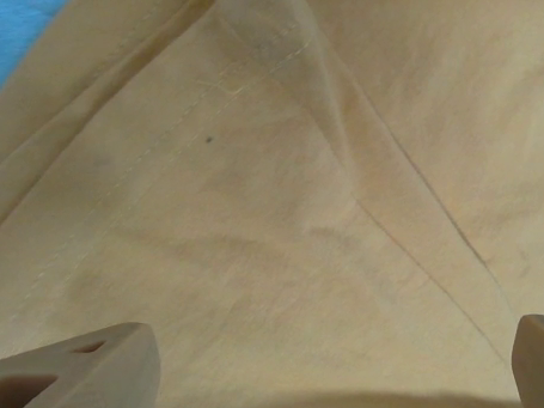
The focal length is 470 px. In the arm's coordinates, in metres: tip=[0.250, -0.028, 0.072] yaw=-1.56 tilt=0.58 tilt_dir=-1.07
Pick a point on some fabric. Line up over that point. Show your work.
Fabric: at (344, 148)
Where the gripper would land: (234, 247)
Gap right in the picture ≈ 0.039 m
Gap up in the picture ≈ 0.029 m
Picture right, in the arm's axes = (cos(yaw), sin(yaw)) = (cos(-1.56), sin(-1.56)) = (0.011, -1.000)
Picture up, in the arm's axes = (-sin(yaw), cos(yaw)) = (1.000, 0.011)
Move = gap right · picture right + gap up · picture up = 0.039 · (0.011, -1.000) + 0.029 · (1.000, 0.011) = (0.029, -0.039) m
New position = tip + move = (0.250, -0.028) + (0.029, -0.039) = (0.279, -0.067) m
Length of the move = √(0.029² + (-0.039)²) = 0.049 m
Already lined up (within 0.02 m)? 0.049 ≥ 0.02, so no
